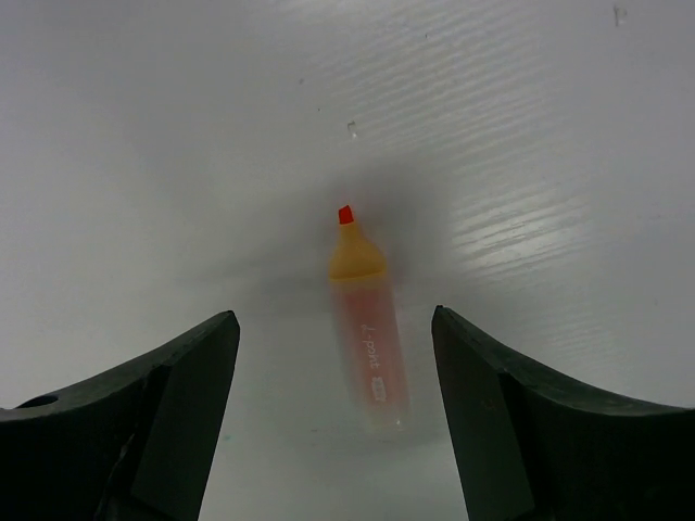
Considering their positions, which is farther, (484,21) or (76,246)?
(76,246)

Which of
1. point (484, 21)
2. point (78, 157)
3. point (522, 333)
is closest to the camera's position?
point (484, 21)

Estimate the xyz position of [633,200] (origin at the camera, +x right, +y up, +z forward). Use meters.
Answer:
(0.107, 0.024, 0.160)

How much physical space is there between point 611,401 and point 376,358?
0.112 meters

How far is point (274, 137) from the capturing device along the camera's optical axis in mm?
157

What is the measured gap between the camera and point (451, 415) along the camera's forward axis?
0.124 metres

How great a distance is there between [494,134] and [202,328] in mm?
118

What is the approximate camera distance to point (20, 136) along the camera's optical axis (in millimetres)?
160

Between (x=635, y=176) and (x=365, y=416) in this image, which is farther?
(x=365, y=416)

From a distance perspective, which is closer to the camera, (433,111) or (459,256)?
(433,111)

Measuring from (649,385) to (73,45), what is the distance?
10.63 inches

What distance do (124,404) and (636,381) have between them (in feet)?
0.679

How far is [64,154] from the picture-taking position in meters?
0.162

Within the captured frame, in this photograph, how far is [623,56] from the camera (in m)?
0.141

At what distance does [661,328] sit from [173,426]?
0.192 m

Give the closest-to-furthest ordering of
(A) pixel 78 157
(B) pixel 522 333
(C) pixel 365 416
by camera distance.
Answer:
(A) pixel 78 157 < (B) pixel 522 333 < (C) pixel 365 416

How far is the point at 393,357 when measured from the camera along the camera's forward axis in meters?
0.183

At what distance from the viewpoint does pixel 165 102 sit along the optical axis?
0.503 feet

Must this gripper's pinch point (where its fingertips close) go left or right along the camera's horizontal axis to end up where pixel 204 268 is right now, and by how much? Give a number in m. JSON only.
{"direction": "left", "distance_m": 0.055}

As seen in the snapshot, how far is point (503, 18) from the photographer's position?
0.139 metres

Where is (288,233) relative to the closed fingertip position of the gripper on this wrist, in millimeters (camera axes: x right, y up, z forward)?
(-19, 31, 22)

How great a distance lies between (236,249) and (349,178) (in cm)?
5.4

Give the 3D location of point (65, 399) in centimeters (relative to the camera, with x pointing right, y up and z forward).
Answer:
(-5.0, -2.4, 7.5)

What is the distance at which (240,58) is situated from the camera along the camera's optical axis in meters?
0.147

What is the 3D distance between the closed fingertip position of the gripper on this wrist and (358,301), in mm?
24

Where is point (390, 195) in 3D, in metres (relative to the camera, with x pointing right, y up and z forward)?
(0.015, 0.026, 0.163)

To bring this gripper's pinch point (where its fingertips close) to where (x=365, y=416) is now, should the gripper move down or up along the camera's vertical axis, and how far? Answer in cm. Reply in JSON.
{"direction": "down", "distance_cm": 5.4}
